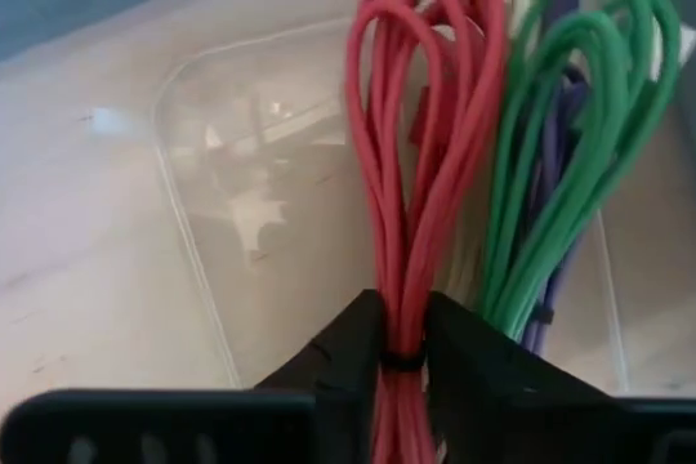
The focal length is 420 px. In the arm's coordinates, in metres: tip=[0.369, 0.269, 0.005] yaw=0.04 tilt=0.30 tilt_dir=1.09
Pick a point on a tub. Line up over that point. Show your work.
Tub: pixel (241, 221)
Where the gripper would land: (399, 308)
Offset right in the picture ≈ -0.040 m
Offset up in the picture ≈ 0.023 m
Picture right, in the arm's axes = (cos(yaw), sin(yaw)) = (cos(0.04), sin(0.04)) = (0.999, 0.040)
Picture up, in the arm's axes = (-sin(yaw), cos(yaw)) = (-0.040, 0.999)
Move = offset right × picture right + offset up × picture up = -0.040 × (0.999, 0.040) + 0.023 × (-0.040, 0.999) = (-0.041, 0.021) m
New position = tip + move = (0.369, 0.269) + (-0.041, 0.021) = (0.328, 0.290) m
Length of the move = √((-0.041)² + 0.021²) = 0.046 m
Lined up before moving (within 0.02 m)? 0.046 ≥ 0.02, so no
